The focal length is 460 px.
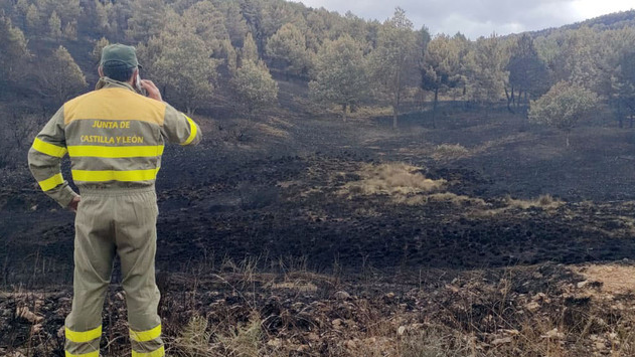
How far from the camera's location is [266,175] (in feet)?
64.7

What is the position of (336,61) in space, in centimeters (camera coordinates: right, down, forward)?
(167, -981, 3842)

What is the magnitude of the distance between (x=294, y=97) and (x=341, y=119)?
7.58 meters

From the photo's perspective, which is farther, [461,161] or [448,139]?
[448,139]

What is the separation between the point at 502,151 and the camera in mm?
26840

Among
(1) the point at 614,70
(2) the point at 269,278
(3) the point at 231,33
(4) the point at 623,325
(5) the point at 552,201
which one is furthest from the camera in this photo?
(3) the point at 231,33

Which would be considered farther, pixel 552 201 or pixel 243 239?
pixel 552 201

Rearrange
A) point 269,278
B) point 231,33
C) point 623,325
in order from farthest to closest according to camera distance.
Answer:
point 231,33
point 269,278
point 623,325

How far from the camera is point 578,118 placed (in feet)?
88.9

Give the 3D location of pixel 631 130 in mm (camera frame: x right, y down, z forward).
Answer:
(21426, -3305, 30059)

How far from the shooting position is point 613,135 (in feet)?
96.0

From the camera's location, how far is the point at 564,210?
13160 mm

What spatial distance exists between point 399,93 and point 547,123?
13.3 m

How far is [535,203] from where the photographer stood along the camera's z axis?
1421cm

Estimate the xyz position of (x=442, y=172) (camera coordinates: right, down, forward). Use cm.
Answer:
(575, -30, 2088)

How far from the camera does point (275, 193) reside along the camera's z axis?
16.1 metres

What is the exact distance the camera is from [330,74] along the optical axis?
3760 centimetres

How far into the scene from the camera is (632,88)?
28988 mm

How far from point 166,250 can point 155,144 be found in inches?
299

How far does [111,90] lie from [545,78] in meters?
44.6

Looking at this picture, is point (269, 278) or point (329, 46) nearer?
point (269, 278)

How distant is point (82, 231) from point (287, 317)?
2226 mm

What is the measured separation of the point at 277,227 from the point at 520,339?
27.6 feet
